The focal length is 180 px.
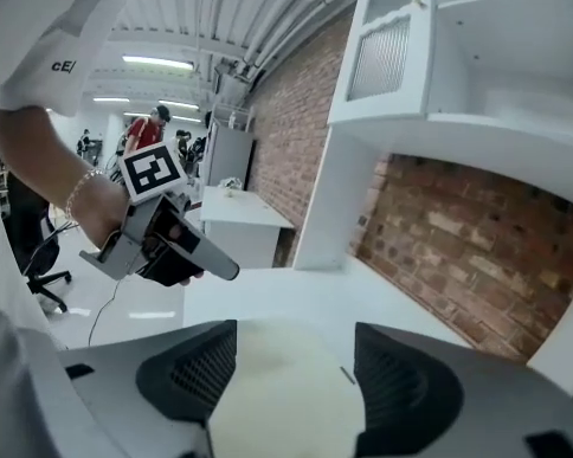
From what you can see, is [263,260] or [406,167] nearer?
[406,167]

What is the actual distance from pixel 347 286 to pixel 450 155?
51.1 centimetres

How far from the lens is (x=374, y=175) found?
689mm

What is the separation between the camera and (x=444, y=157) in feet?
1.216

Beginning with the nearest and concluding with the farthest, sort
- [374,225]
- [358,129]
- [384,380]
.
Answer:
[384,380] → [358,129] → [374,225]

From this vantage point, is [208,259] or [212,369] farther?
[208,259]

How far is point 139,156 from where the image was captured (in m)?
0.161

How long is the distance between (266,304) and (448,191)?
62.9 cm

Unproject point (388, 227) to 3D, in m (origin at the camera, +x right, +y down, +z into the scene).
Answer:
(0.386, -0.006, 0.622)

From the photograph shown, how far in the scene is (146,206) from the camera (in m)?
0.160

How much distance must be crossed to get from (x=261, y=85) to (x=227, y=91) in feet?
4.091

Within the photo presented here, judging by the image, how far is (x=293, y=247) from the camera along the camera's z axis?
1.258 meters

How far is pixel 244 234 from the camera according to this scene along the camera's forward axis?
1.153m

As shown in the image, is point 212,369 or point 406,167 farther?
point 406,167

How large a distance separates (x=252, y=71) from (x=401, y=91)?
2.816 m

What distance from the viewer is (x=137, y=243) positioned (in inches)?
6.37

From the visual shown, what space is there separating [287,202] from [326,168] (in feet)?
2.820

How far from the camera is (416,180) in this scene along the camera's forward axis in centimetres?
52.8

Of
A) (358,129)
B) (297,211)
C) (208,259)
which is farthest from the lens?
(297,211)

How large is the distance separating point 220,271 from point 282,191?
1.340m

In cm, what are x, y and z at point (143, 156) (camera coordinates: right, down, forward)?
(-16.0, -8.2, 16.4)

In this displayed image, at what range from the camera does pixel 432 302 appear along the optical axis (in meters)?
0.442

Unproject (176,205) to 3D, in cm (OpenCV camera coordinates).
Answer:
(-12.5, -2.7, 18.6)
